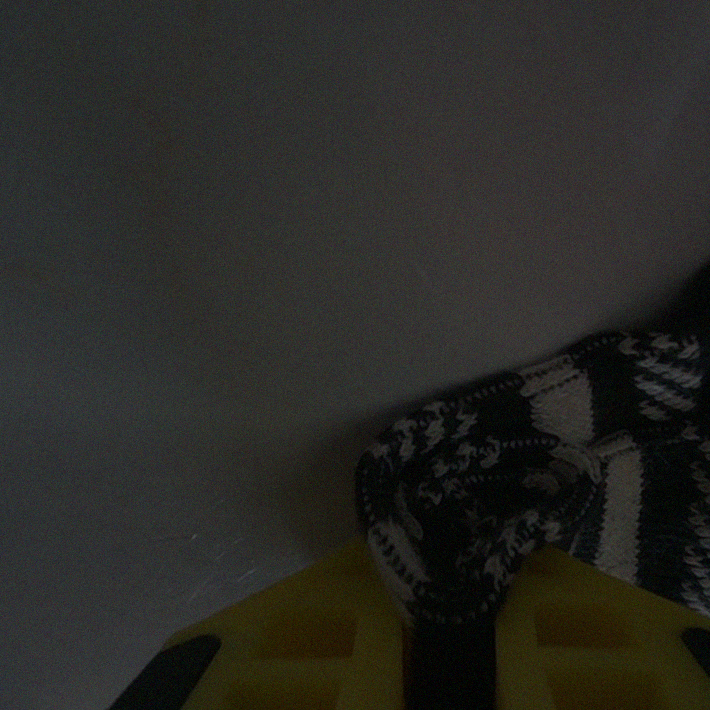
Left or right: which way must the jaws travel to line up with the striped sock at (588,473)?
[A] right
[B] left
[A] right
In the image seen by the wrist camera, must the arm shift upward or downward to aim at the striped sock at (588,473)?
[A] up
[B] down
[A] up
